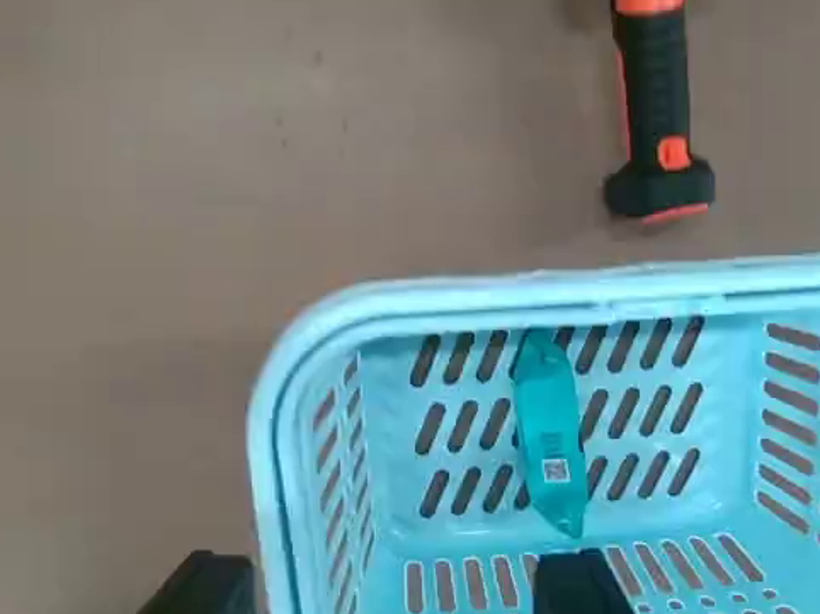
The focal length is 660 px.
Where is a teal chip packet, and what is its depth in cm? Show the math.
Pixel: (546, 402)
Edges: (520, 438), (577, 432)
Size in the image = sqrt((577 - 520)^2 + (438 - 432)^2) = 57 px
True size ≈ 3.5 cm
Distance = focal length * true size / size in the image = 660 * 3.5 / 57 = 40.5 cm
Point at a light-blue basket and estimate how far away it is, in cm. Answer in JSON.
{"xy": [778, 409], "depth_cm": 41.7}
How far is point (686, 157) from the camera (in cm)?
34.3
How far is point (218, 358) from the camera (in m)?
0.422
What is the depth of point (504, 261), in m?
0.420
